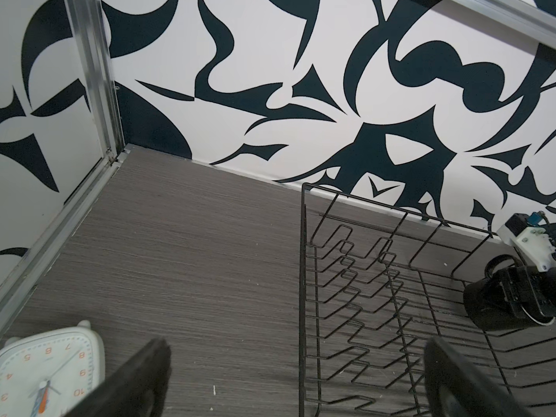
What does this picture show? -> It shows a grey wood-grain surface with a dark wire rack, a white dial device and a black object with cables, in front of a black-and-white patterned wall.
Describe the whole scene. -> A grey wood-grain surface is bordered by panels with bold black-and-white swirling patterns and metal framing. A dark wire rack stands on the right with a black object and cables near its far end, while a white dial with orange numbers sits at the lower left. Blurred dark gripper fingers appear along the bottom edge.
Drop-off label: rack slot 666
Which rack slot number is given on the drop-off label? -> The label gives rack slot 666.
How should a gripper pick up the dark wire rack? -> Grip it by its outer rim.
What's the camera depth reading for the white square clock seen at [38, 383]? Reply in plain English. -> The depth is 276 millimetres.
